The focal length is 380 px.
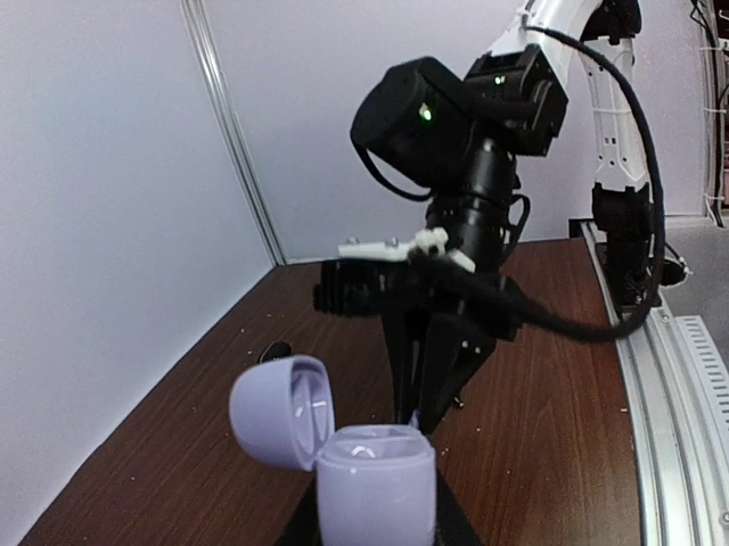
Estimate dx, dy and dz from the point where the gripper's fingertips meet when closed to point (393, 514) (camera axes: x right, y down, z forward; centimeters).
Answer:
(0.3, -0.9, -2.9)

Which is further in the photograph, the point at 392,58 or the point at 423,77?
the point at 392,58

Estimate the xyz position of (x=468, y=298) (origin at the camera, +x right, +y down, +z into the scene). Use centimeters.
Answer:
(5.3, 0.8, 21.0)

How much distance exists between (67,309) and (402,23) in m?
0.77

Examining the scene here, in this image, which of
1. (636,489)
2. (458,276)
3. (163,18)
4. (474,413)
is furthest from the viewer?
(163,18)

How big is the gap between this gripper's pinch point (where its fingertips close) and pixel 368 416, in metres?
0.34

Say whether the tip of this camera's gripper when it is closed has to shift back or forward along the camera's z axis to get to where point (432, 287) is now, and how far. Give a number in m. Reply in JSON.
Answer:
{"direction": "forward", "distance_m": 0.118}

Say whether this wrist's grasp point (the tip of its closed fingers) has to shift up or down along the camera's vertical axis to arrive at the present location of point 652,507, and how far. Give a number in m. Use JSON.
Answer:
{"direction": "down", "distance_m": 0.129}

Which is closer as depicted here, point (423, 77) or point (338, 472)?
point (338, 472)

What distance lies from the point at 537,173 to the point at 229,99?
0.72m

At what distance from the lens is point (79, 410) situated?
46.7cm

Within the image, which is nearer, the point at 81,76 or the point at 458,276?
the point at 458,276

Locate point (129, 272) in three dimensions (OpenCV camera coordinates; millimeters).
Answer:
(-441, -22, 592)

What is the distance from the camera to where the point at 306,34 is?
2.208 feet

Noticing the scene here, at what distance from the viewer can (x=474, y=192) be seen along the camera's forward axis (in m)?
0.24

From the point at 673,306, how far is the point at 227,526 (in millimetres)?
598

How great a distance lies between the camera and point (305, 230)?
3.049 ft

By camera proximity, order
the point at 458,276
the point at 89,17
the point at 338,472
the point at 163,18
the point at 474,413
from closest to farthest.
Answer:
the point at 338,472 < the point at 458,276 < the point at 474,413 < the point at 89,17 < the point at 163,18

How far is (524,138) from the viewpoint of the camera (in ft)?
0.77

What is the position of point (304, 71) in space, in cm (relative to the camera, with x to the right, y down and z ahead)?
(-14.8, -45.3, 71.8)

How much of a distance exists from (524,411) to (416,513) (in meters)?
0.34

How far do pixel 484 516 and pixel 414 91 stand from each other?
321 mm

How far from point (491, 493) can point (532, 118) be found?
0.30 m

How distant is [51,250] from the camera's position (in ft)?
1.49

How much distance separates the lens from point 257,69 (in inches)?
29.41

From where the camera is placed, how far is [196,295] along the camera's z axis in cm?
73.7

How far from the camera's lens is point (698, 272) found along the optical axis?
0.44 m
